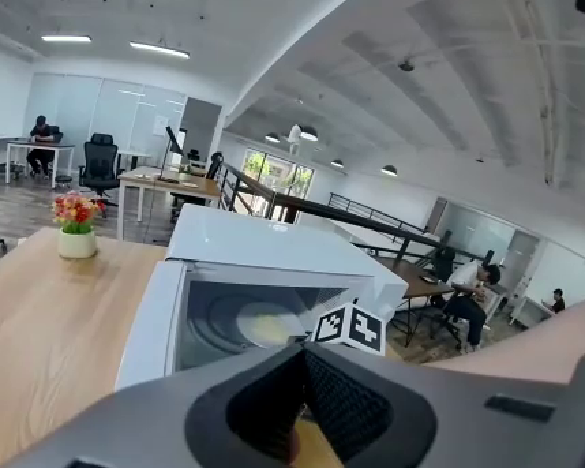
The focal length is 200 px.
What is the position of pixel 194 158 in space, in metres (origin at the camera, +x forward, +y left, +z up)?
(4.652, 2.412, 1.852)

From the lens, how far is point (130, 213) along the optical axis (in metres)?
2.665

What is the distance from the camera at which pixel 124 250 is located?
0.597 m

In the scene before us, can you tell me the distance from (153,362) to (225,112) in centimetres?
539.2

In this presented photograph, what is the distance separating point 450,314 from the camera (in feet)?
6.205

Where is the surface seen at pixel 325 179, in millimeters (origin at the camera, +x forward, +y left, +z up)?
(5736, -931, 1566)

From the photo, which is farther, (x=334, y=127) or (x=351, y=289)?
(x=334, y=127)

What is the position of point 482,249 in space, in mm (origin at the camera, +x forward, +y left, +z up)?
(4293, -5048, -370)

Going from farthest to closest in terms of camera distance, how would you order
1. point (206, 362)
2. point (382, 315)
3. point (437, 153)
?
point (437, 153), point (382, 315), point (206, 362)

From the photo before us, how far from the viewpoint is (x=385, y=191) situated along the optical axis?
18.850ft

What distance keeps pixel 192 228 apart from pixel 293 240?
0.196 m

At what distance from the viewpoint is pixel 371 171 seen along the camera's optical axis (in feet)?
18.941

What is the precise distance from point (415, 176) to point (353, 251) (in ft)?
19.638

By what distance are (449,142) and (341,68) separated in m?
3.246

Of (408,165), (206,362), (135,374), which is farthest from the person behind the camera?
(408,165)

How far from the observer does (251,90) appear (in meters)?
2.596

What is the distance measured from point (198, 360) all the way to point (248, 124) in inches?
238.28

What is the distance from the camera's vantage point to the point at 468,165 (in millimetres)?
4189

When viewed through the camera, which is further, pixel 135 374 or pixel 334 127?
pixel 334 127

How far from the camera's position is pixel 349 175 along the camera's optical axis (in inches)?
228.64

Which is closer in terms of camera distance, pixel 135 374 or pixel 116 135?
pixel 135 374

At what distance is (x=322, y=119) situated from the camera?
5353 mm

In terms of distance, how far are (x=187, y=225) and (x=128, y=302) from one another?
0.970ft
